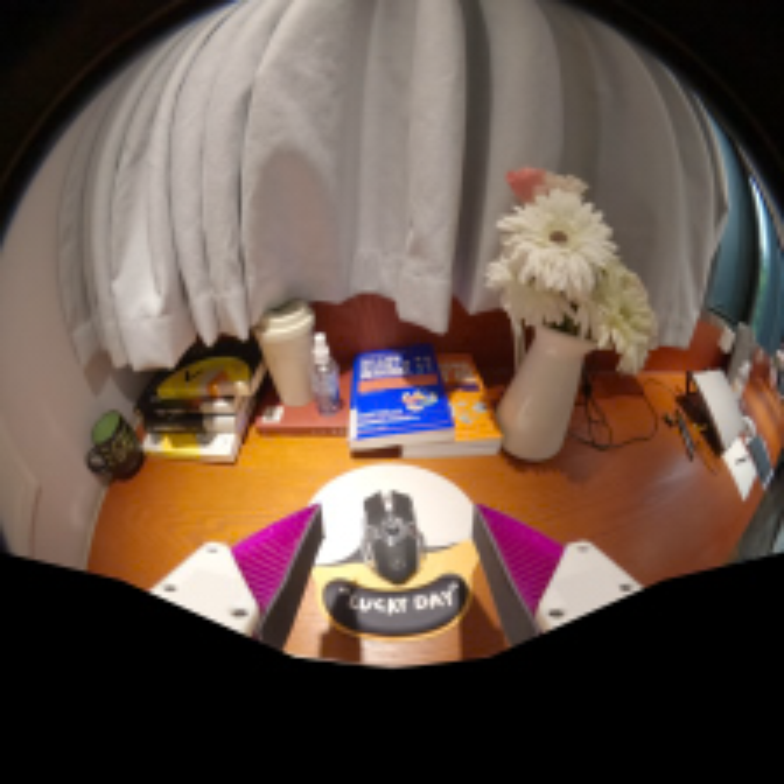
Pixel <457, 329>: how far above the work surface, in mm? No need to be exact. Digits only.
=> 95
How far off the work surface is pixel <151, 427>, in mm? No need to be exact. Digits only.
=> 42
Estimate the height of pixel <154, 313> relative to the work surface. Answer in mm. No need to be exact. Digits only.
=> 264
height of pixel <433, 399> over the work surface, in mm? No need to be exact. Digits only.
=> 61
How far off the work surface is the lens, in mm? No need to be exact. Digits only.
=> 366
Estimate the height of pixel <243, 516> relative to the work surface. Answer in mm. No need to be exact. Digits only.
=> 0
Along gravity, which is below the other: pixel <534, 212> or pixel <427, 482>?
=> pixel <427, 482>
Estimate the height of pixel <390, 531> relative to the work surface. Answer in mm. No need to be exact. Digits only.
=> 43
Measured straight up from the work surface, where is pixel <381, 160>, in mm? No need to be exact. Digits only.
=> 394
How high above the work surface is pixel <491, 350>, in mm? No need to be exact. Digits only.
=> 48
